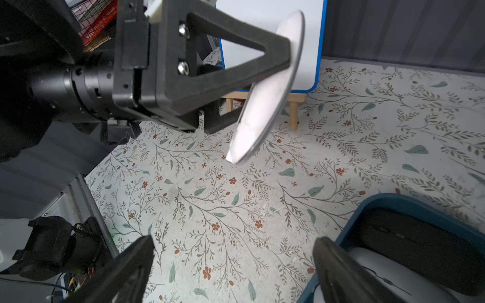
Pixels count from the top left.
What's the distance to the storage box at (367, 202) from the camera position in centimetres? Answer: Approx. 23.0 cm.
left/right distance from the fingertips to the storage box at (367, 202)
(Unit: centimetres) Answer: Right: 17.9 cm.
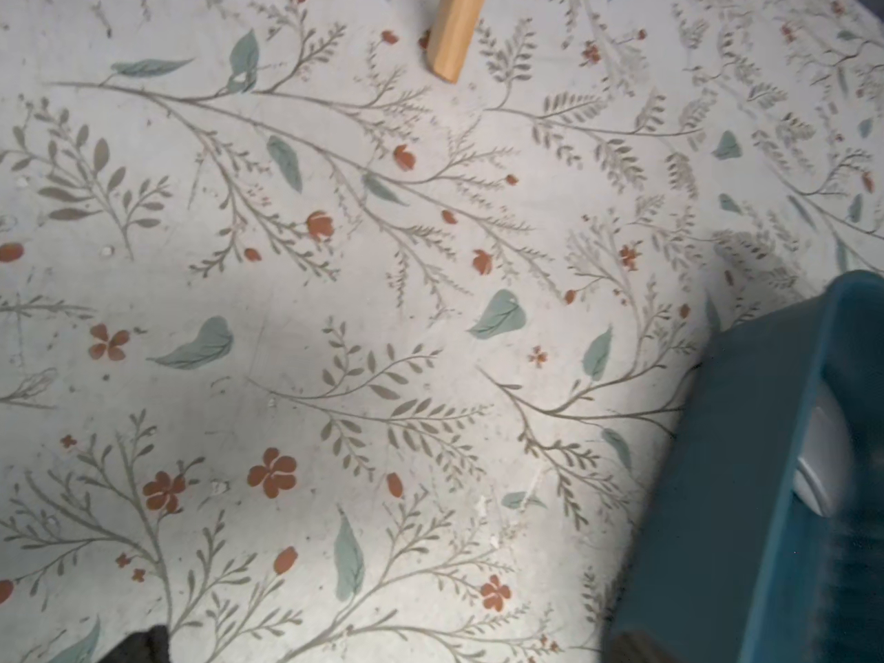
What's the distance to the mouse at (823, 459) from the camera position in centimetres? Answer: Approx. 24.9 cm.
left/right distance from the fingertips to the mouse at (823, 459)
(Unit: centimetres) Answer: Right: 23.9 cm.
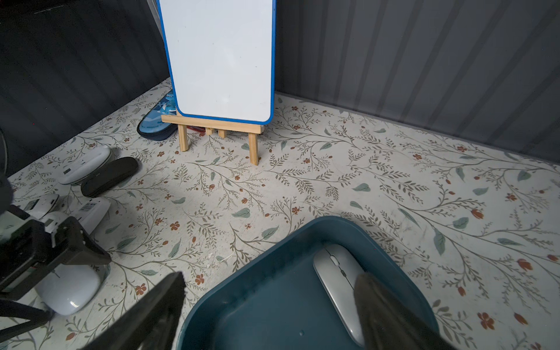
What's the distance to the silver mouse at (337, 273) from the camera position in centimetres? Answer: Approx. 25.8 cm.
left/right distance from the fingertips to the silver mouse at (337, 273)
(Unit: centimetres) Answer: Right: 8.6 cm.
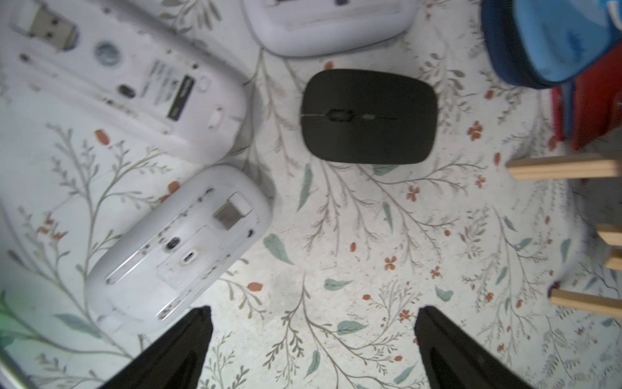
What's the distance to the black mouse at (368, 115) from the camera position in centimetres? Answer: Approx. 14.5 cm.
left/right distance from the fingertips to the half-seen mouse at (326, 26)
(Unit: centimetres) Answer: Right: 0.9 cm.
